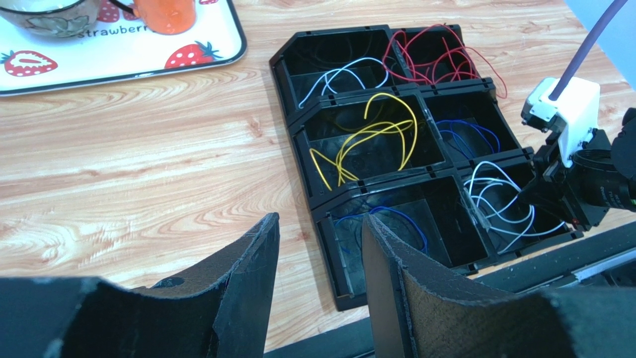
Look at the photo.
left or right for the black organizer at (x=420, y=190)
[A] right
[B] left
A
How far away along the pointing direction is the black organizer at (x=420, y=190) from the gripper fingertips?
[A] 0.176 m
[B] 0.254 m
A
